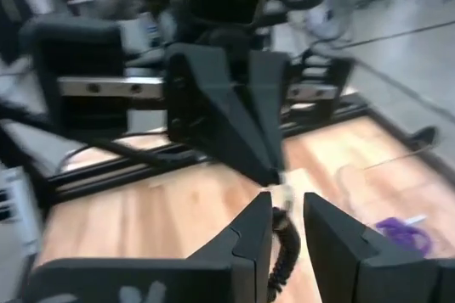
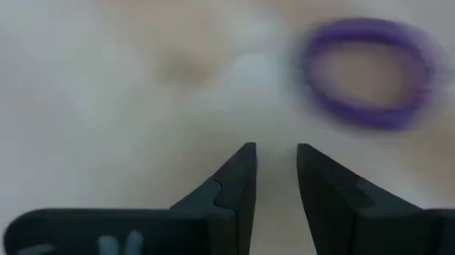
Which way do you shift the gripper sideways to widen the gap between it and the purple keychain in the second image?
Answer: left
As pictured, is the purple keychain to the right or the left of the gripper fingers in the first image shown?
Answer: right
